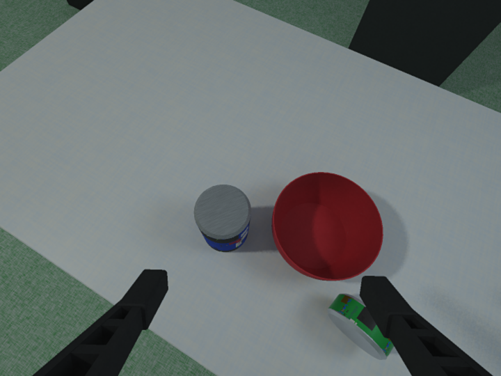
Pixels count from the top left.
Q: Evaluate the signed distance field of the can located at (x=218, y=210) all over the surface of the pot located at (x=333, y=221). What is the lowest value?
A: roughly 3 centimetres
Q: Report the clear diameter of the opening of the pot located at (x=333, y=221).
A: roughly 15 centimetres
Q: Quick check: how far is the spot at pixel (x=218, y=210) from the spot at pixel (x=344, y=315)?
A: roughly 21 centimetres
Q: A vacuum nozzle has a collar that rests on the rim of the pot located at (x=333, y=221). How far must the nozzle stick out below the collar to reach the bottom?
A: roughly 8 centimetres
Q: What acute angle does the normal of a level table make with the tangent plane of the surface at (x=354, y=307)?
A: roughly 48°
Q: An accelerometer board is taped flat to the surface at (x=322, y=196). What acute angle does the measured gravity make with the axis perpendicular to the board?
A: roughly 65°
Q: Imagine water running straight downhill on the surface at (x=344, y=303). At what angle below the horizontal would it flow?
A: roughly 62°
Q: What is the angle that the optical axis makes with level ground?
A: roughly 67°
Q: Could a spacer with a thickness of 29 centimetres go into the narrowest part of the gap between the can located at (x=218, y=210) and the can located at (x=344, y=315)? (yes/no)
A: no
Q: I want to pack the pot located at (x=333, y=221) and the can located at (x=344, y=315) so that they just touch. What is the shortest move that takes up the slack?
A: roughly 2 centimetres
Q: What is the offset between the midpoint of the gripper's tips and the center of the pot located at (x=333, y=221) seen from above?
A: roughly 15 centimetres
